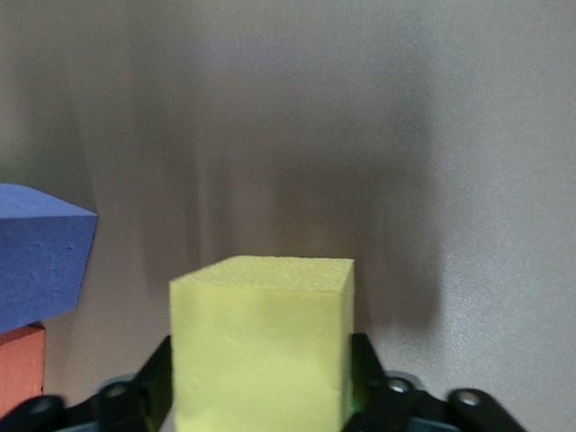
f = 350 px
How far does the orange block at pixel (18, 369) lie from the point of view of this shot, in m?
Approx. 0.192 meters
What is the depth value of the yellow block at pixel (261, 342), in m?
Approx. 0.106 meters
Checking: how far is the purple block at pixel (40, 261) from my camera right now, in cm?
Approx. 16.8 centimeters
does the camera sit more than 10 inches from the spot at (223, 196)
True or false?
False
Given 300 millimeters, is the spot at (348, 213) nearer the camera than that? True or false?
True
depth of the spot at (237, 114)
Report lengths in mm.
Approx. 168 millimeters
